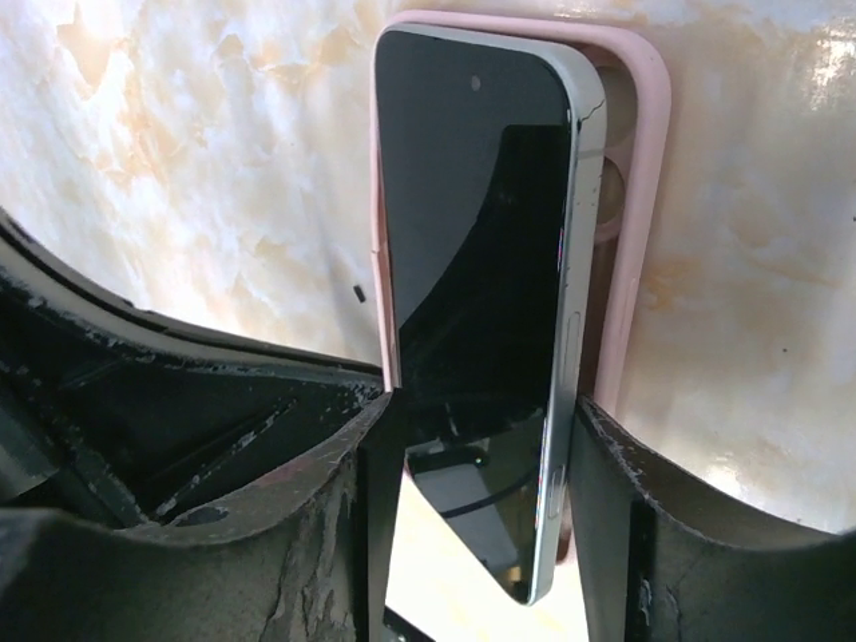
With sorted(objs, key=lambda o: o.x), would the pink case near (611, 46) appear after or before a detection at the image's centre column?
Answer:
after
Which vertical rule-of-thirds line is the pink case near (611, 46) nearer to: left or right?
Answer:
right
